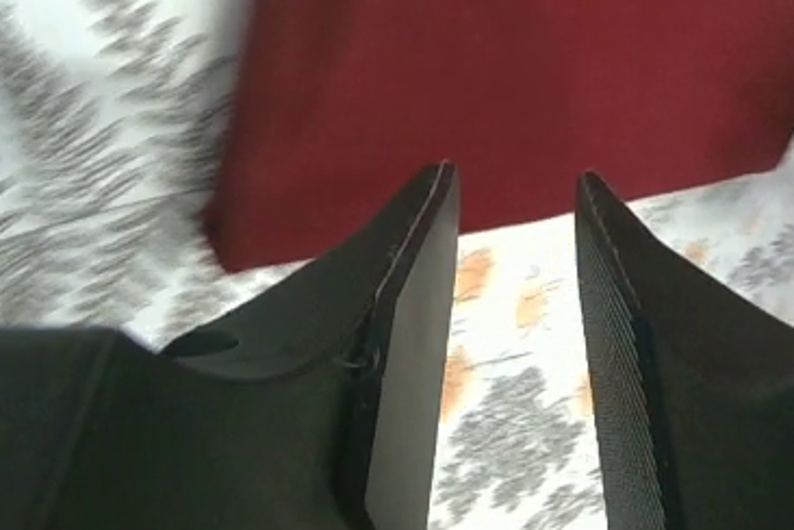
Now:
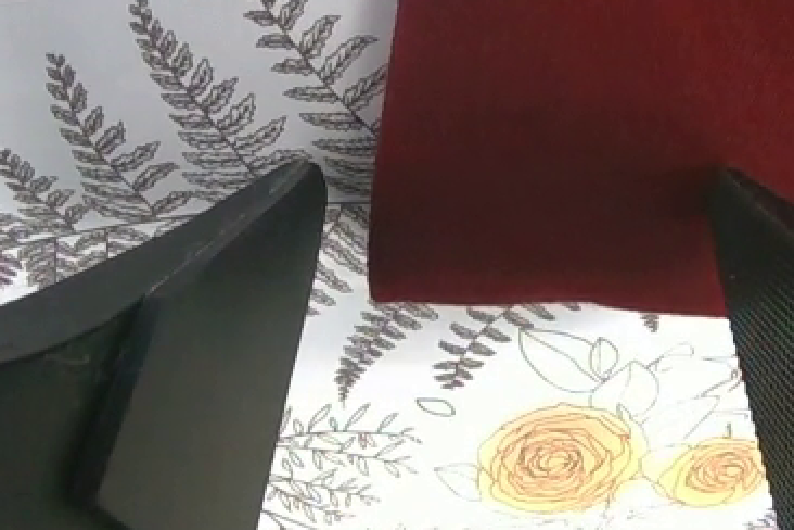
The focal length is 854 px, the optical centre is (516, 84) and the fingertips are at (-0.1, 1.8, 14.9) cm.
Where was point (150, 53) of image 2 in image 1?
[5, 63]
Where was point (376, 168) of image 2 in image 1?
[215, 161]
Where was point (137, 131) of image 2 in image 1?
out of view
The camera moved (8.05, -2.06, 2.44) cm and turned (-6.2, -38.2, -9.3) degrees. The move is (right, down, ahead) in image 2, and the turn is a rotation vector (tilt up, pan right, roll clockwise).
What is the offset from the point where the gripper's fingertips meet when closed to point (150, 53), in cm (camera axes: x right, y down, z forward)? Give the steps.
Same point in image 1: (5, 63)
Lens distortion: small
Corrected for the turn = (5, 63) rotated by (6.2, 38.2, 9.3) degrees = (638, -52)
Shift in x = 638 - 150 = 488 px
Pixels from centre = 638 - 516 = 122 px
Depth = (focal length * move right - pixels from centre * move ahead) / shift = (854 * 8.05 - 122 * 2.44) / 488 = (6874.7 - 297.68) / 488 = 6577.02 / 488 = 13.5 cm
Right of the camera = (x - centre x) * depth / focal length = (150 - 516) * 13.5 / 854 = -5.8 cm
Down from the camera = (y - centre y) * depth / focal length = (53 - 84) * 13.5 / 854 = -0.5 cm
From the fingertips = (right, down, depth) - fingertips = (-5.8, -0.5, 13.5) - (-0.1, 1.8, 14.9) = (-5.7, -2.3, -1.4) cm
Would the fingertips close on that exact spot? no
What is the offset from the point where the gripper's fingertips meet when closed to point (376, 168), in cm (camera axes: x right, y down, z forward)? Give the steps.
Same point in image 1: (215, 161)
Lens distortion: small
Corrected for the turn = (215, 161) rotated by (6.2, 38.2, 9.3) degrees = (804, 64)
Shift in x = 804 - 376 = 428 px
Pixels from centre = 804 - 516 = 288 px
Depth = (focal length * move right - pixels from centre * move ahead) / shift = (854 * 8.05 - 288 * 2.44) / 428 = (6874.7 - 702.72) / 428 = 6171.98 / 428 = 14.4 cm
Right of the camera = (x - centre x) * depth / focal length = (376 - 516) * 14.4 / 854 = -2.4 cm
Down from the camera = (y - centre y) * depth / focal length = (168 - 84) * 14.4 / 854 = 1.4 cm
From the fingertips = (right, down, depth) - fingertips = (-2.4, 1.4, 14.4) - (-0.1, 1.8, 14.9) = (-2.3, -0.4, -0.5) cm
Would the fingertips close on that exact spot? maybe
